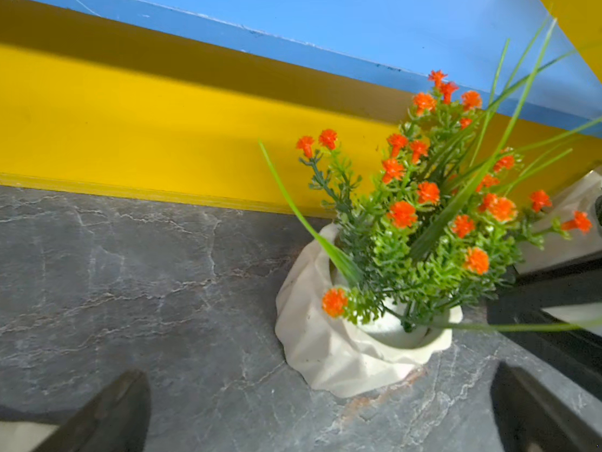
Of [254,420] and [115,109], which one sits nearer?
[254,420]

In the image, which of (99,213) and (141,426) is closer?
(141,426)

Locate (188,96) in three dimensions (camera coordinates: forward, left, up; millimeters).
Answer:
(296, 93, 101)

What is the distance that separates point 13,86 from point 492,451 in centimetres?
40.1

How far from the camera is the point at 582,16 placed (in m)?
0.268

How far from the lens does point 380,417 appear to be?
0.800 ft

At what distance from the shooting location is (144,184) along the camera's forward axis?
0.252m

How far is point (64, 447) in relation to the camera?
0.262ft

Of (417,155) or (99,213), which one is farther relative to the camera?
(99,213)

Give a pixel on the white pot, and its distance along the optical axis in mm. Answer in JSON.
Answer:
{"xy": [329, 357], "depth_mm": 196}

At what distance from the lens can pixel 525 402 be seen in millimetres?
73

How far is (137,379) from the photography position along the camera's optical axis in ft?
0.341

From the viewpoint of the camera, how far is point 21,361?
198 mm

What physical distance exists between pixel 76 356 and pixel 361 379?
15.2 centimetres

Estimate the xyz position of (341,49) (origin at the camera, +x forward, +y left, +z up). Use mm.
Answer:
(168, -20, 80)

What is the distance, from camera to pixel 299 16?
17.0 cm
